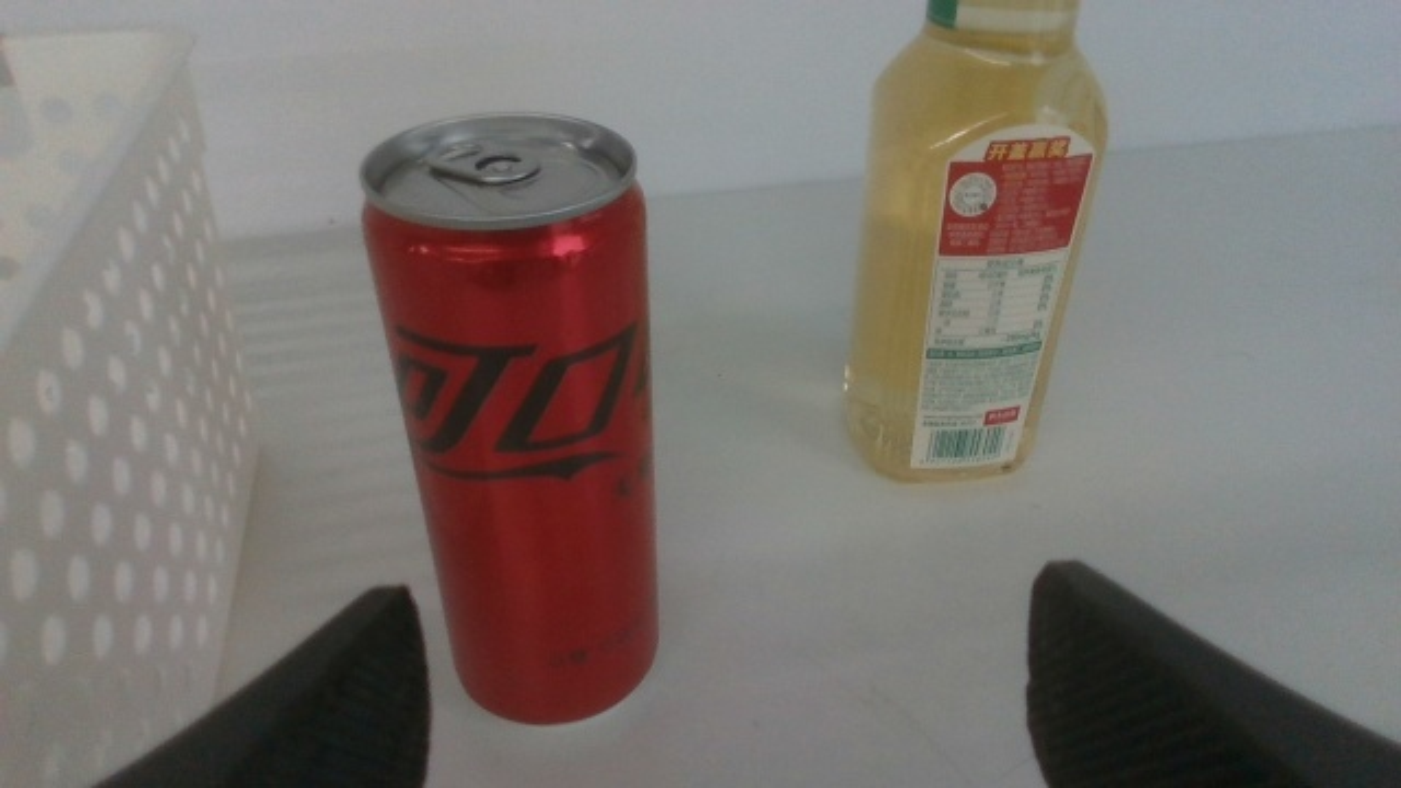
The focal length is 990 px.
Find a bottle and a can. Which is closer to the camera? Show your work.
Bottle: pixel (990, 123), depth: about 26.6 cm
Can: pixel (504, 193), depth: about 18.4 cm
Compare the depths: 18.4 < 26.6
Closer to the camera: can
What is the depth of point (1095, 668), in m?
0.100
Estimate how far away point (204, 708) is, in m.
0.262
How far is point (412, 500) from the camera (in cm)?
34.0
